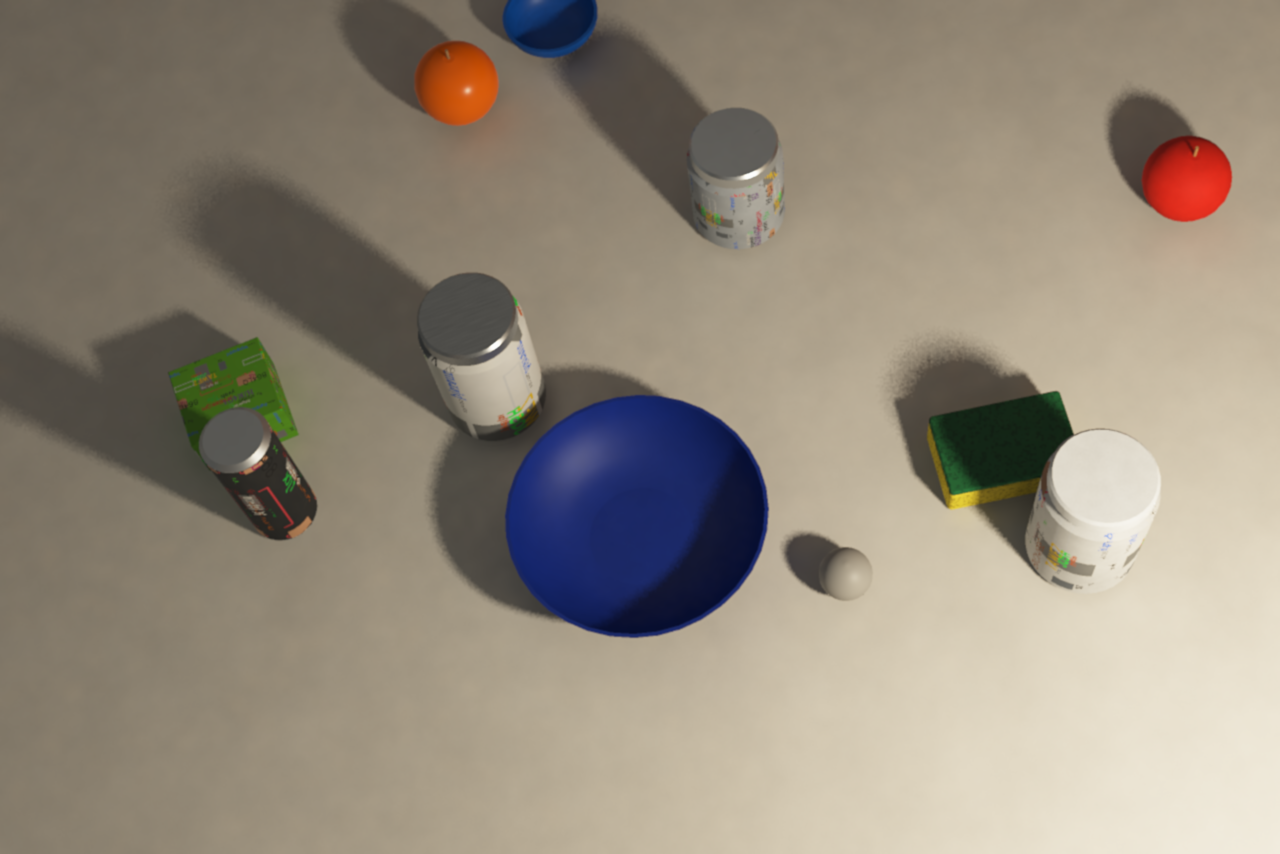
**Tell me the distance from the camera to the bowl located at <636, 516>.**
1.28 metres or so.

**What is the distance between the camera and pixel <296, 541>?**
Looks like 1.30 metres.

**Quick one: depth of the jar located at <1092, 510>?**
Somewhere near 1.11 metres.

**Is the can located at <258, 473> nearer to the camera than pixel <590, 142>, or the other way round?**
The can located at <258, 473>, by the look of it.

